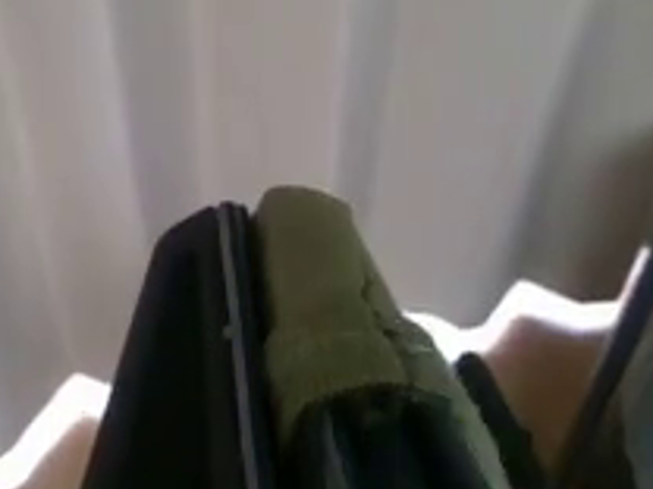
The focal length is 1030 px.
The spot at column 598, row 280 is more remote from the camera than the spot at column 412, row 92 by 30.1 cm.
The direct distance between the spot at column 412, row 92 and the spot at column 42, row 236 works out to 35.2 cm.
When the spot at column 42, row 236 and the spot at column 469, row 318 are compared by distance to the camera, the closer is the spot at column 42, row 236.
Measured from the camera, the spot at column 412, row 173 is 100.3 cm away.
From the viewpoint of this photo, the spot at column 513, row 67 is 93.9 cm away.
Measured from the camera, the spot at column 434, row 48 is 89.4 cm away.
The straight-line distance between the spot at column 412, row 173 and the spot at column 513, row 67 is 13.6 cm.
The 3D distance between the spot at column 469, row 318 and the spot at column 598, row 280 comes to 15.4 cm.
